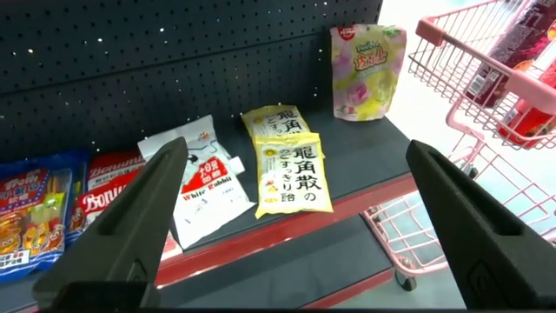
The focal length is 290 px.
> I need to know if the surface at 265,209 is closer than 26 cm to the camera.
No.
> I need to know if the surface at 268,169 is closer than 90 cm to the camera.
Yes.
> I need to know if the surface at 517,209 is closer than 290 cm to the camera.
Yes.
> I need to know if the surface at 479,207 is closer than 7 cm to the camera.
No.
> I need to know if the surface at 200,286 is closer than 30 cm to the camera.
No.
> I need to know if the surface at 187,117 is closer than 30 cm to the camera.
No.
